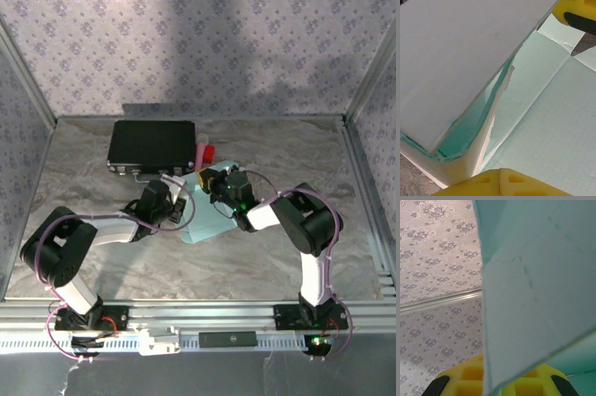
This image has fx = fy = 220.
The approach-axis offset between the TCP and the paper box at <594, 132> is 6.8cm.
